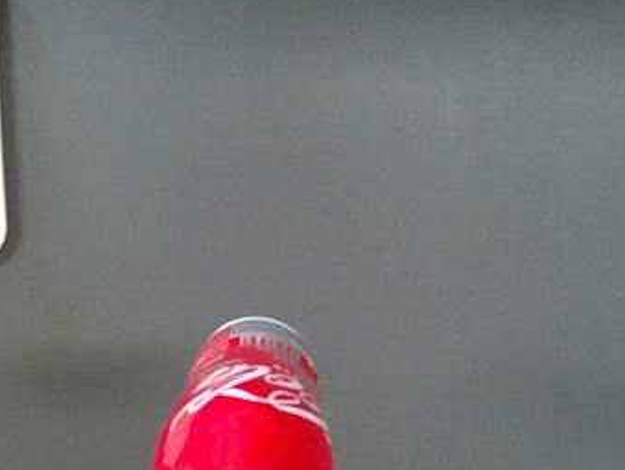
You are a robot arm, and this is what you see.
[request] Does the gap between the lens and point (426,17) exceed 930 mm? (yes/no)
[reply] No.
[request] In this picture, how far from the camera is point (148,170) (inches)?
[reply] It's roughly 22.9 in from the lens.
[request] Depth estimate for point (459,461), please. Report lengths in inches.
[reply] 24.4 in, roughly.
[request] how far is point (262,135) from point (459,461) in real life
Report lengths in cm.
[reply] I get 33.1 cm.
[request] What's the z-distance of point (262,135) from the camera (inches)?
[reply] Close to 23.1 in.
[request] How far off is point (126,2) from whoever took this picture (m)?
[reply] 0.571 m or so.
